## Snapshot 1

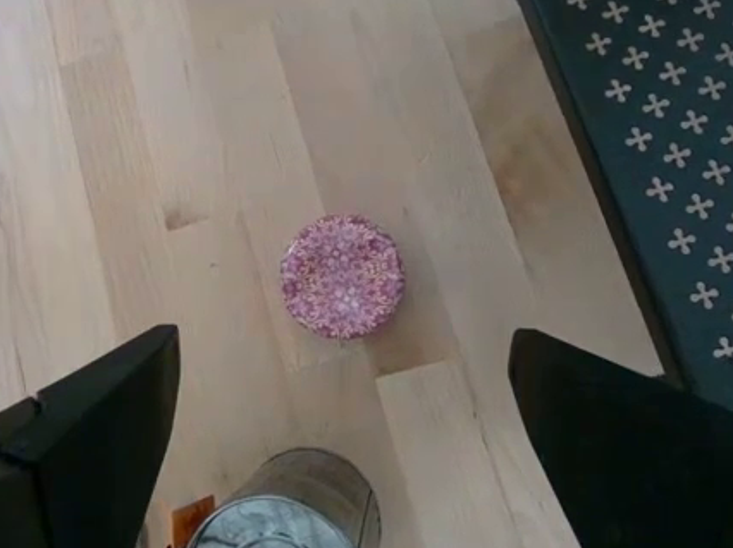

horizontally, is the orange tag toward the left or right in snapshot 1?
left

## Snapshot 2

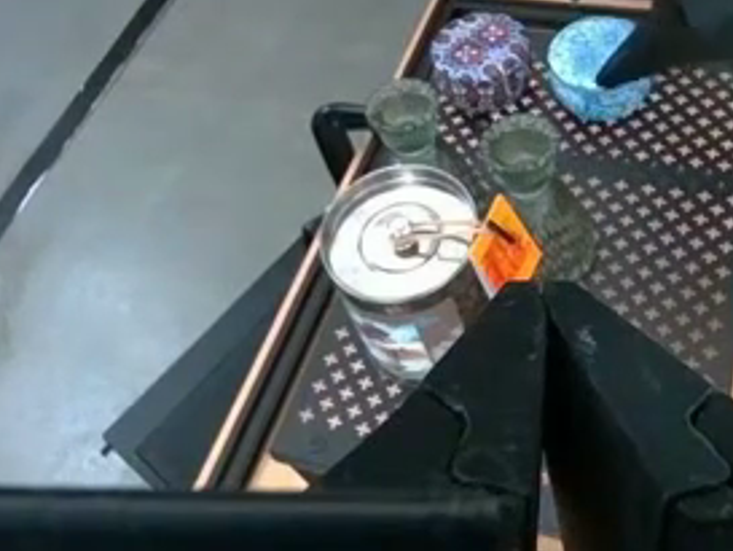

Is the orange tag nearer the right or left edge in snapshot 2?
right

